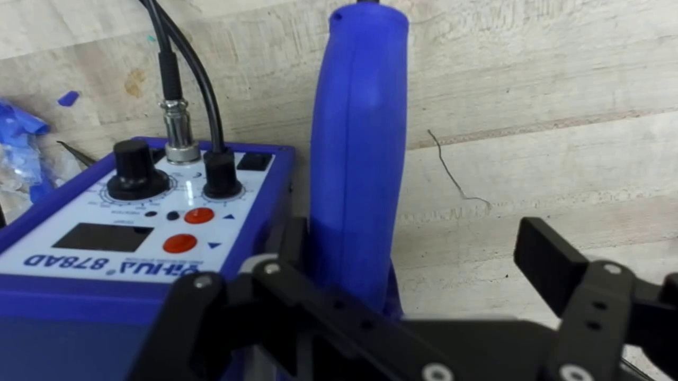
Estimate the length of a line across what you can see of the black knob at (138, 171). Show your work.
Physical size ≈ 2.7 cm
Edges: (138, 139), (138, 199)
Apparent size = 199 − 139 = 60 px
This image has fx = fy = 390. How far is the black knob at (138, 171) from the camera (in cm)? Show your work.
Distance from the camera = focal length × physical size ÷ apparent size = 390 × 2.7 ÷ 60 = 17.6 cm
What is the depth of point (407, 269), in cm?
28.2
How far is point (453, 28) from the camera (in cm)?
20.7
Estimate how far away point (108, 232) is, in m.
0.152
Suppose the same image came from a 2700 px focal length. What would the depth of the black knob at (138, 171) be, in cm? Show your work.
Distance from the camera = focal length × physical size ÷ apparent size = 2700 × 2.7 ÷ 60 = 121.5 cm
